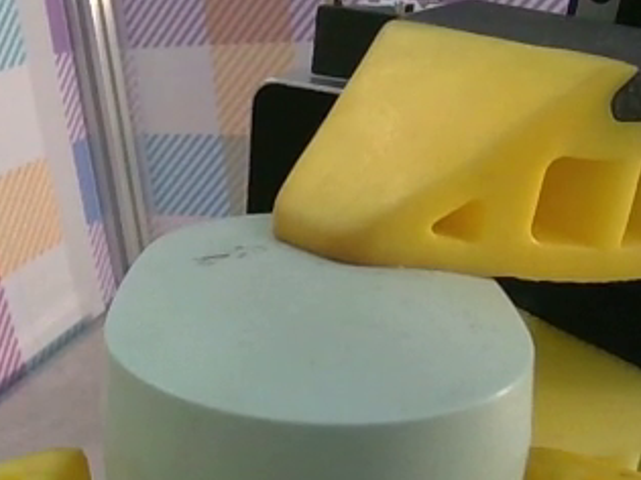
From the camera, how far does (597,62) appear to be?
8.5 centimetres

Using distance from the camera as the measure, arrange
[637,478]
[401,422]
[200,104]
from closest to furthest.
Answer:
[401,422] → [637,478] → [200,104]

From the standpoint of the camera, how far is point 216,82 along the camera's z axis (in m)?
0.757

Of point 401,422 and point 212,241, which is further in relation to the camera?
point 212,241

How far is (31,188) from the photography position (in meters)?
0.731

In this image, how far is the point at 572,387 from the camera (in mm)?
117

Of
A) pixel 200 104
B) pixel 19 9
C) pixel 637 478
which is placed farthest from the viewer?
pixel 200 104

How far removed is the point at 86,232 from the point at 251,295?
0.768 metres

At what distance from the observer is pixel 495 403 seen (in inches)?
2.62

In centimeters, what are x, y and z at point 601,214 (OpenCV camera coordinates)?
(3.2, -0.3, 9.1)

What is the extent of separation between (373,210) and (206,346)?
0.081 feet

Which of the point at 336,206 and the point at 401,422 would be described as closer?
the point at 401,422

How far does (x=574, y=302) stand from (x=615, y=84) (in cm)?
6.9

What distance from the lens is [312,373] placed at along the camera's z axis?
66mm

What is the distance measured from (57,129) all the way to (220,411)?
0.749m

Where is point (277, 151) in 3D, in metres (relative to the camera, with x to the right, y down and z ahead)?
(-0.010, -0.021, 0.187)

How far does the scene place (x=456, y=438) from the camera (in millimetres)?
64

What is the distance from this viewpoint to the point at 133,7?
75.8cm

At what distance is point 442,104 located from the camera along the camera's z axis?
90 mm

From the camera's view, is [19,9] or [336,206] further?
[19,9]

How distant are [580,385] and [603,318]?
0.026 m

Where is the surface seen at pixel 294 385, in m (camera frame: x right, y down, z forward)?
(-0.002, 0.011, 0.064)
